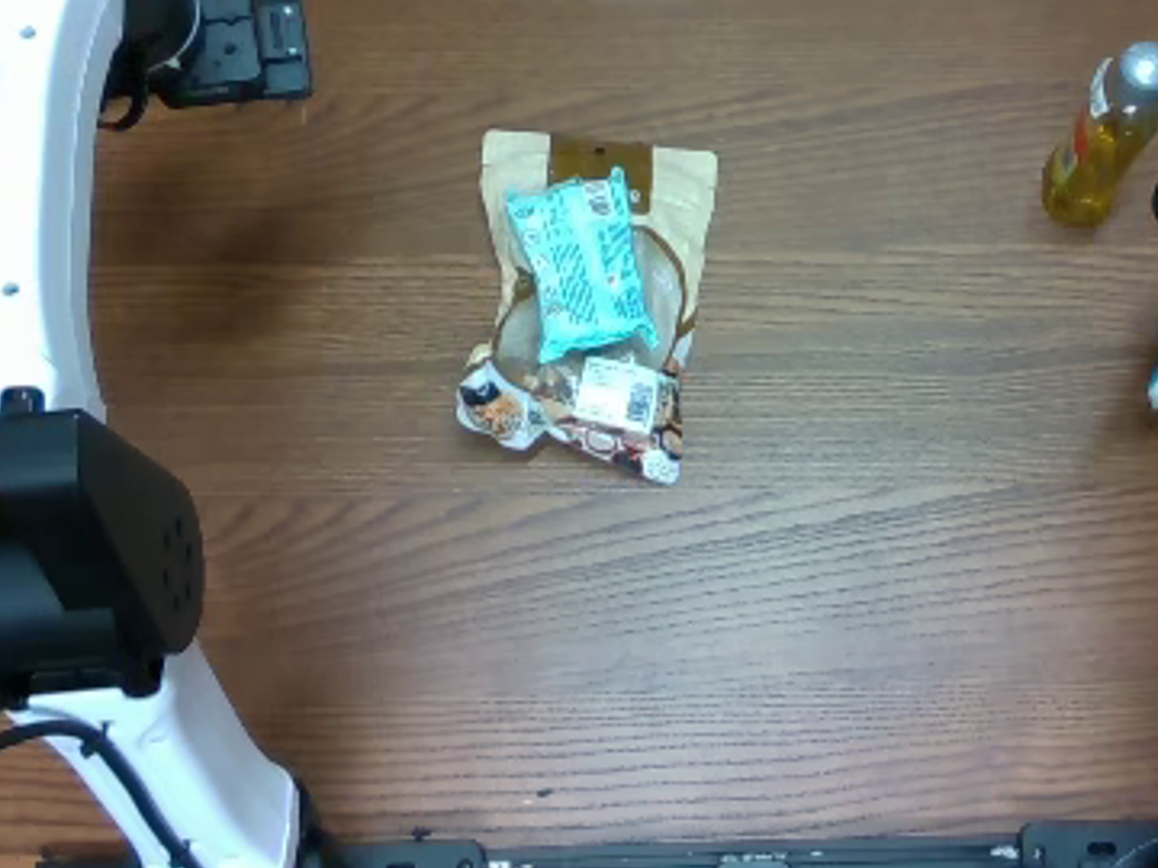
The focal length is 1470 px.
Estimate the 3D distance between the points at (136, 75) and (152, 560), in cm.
27.5
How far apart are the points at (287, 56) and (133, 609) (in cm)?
32.8
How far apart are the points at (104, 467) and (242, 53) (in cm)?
30.0
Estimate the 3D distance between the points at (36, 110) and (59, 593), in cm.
15.7
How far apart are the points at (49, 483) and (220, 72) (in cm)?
30.8
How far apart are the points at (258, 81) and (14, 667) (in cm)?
30.8
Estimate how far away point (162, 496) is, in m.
0.504
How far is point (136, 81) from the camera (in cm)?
68.4
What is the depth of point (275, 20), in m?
0.724
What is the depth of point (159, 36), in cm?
64.5
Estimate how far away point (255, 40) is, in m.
0.701
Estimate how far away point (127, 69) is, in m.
0.665
